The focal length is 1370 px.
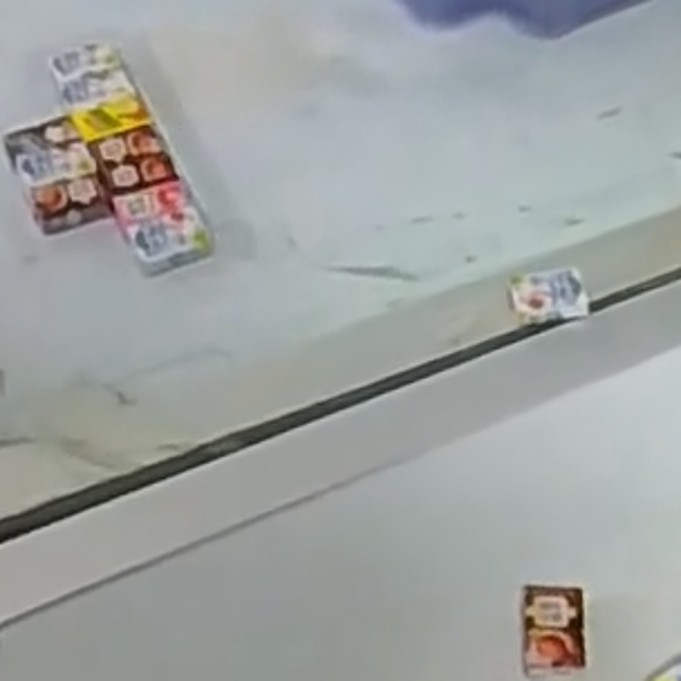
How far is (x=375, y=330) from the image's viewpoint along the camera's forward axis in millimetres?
454

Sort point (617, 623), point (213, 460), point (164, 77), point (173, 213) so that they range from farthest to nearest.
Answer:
point (164, 77) > point (173, 213) > point (213, 460) > point (617, 623)

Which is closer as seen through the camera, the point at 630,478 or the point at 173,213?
the point at 630,478

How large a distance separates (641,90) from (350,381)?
0.589 ft

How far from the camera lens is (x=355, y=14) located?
1.859 ft

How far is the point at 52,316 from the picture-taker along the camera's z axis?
1.531 ft

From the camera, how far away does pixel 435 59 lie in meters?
0.55

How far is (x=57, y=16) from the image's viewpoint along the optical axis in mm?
569

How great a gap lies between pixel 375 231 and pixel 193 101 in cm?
9.8

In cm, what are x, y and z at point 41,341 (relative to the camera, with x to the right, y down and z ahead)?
(-9.9, 0.0, 46.0)

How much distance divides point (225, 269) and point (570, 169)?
13.2cm

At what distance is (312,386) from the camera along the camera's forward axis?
0.44 m

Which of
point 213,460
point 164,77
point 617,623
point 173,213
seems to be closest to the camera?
point 617,623

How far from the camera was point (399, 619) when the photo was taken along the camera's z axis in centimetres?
38.7

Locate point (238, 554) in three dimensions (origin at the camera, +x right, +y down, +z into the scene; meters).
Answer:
(-0.030, 0.063, 0.404)

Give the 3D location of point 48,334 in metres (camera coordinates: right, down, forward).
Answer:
(-0.097, -0.002, 0.462)

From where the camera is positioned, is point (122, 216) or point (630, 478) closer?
point (630, 478)

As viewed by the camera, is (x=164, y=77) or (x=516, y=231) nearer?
(x=516, y=231)

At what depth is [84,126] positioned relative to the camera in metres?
0.51

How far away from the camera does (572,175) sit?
1.629 ft

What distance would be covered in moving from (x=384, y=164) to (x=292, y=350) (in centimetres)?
9.2

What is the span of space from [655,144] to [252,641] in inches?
9.54

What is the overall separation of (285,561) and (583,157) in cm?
19.7
